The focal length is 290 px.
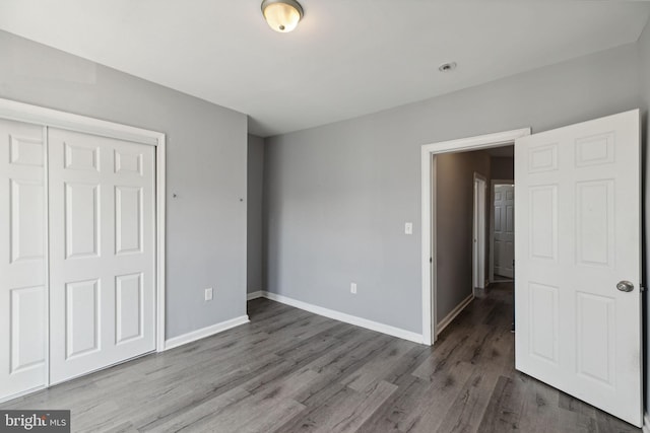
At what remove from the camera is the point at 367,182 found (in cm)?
350

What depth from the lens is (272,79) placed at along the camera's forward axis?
2648 millimetres

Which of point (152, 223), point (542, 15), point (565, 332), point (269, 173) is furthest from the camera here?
point (269, 173)

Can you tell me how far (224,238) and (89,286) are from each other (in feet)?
4.18

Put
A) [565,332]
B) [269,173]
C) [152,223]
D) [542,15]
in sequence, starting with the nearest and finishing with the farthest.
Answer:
[542,15], [565,332], [152,223], [269,173]

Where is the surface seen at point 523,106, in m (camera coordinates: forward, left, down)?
(2.48, -1.69, -0.94)

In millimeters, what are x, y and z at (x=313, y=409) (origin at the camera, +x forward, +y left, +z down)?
(2014, 81, 1334)

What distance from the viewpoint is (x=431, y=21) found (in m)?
1.85

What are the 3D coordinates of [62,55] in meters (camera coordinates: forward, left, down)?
(2.24, 2.02, -1.24)

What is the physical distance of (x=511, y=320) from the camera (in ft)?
12.1

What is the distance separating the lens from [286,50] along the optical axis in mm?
2176

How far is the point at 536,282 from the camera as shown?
7.70 feet

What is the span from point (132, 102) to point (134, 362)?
2337 millimetres

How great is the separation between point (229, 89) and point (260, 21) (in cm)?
114

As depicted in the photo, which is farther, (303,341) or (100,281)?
(303,341)

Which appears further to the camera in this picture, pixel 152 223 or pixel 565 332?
pixel 152 223

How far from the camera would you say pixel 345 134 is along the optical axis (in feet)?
12.1

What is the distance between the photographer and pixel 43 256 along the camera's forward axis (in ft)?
7.24

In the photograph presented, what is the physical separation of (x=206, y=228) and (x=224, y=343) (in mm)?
1224

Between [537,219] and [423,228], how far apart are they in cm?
99

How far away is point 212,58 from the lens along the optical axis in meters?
2.29

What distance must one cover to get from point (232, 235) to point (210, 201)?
0.48m

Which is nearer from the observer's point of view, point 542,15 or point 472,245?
point 542,15
